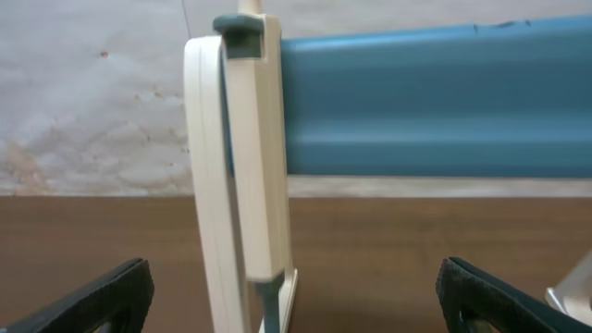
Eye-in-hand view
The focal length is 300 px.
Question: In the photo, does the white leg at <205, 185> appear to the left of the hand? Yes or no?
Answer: yes

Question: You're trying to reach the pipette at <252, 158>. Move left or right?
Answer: left

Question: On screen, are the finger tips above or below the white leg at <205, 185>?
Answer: below

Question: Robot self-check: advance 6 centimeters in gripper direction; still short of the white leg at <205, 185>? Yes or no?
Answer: yes

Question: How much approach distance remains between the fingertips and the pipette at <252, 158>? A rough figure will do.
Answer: 6 centimeters

